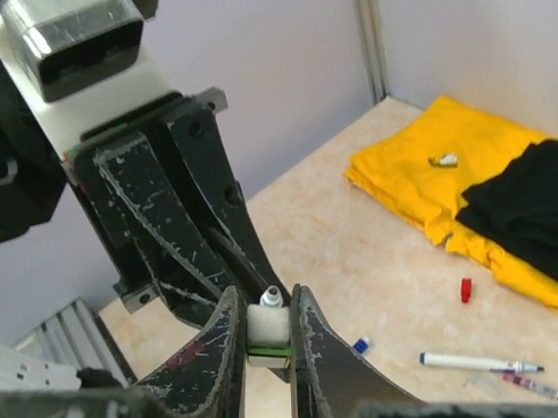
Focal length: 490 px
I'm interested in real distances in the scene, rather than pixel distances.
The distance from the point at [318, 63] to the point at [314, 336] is 90.8cm.
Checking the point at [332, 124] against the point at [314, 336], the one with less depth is the point at [314, 336].
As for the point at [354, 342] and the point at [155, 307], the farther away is the point at [155, 307].
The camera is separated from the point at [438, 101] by 91.7cm.
